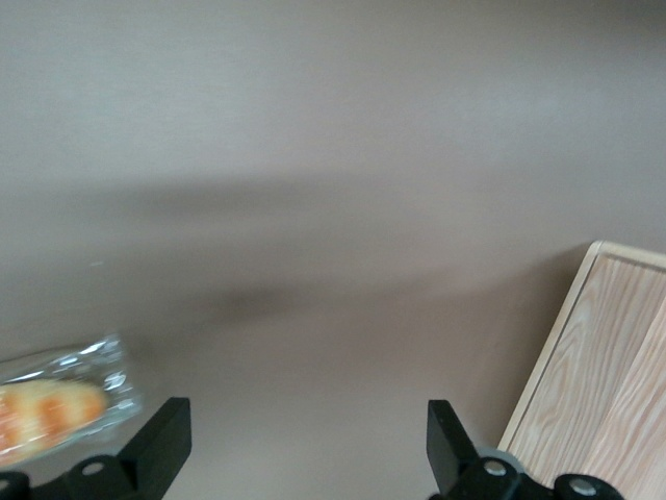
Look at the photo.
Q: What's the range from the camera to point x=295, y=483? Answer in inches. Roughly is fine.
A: It's 19 in away.
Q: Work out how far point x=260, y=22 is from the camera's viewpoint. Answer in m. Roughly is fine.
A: It's about 0.34 m away.
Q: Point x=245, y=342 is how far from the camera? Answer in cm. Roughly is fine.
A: 41 cm.
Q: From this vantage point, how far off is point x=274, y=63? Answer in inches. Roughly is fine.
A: I'd estimate 14 in.
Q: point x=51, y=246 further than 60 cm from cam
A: no
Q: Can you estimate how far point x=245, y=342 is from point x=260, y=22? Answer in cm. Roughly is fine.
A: Looks like 29 cm.
